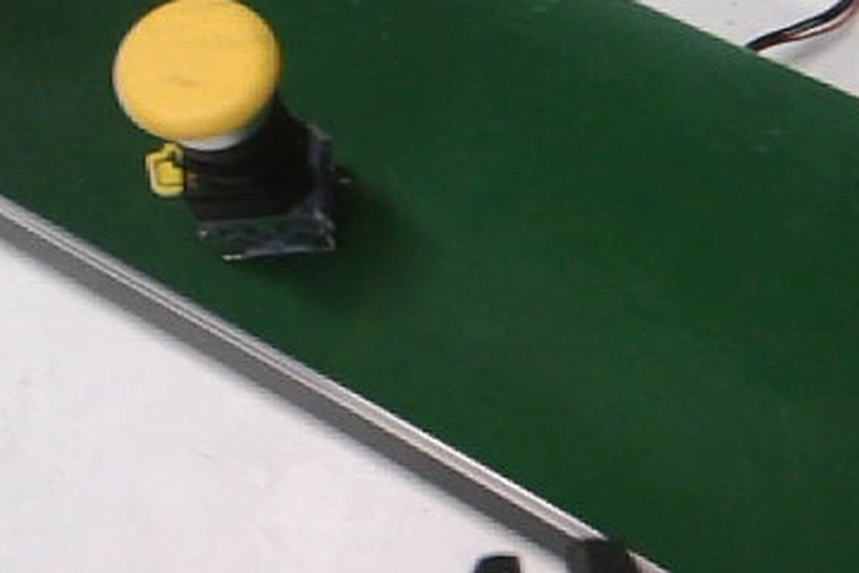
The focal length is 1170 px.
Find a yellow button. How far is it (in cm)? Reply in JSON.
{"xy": [199, 65], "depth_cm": 26.5}
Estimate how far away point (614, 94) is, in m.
0.343
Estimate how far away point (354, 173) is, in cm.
33.8
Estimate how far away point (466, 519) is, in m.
0.368
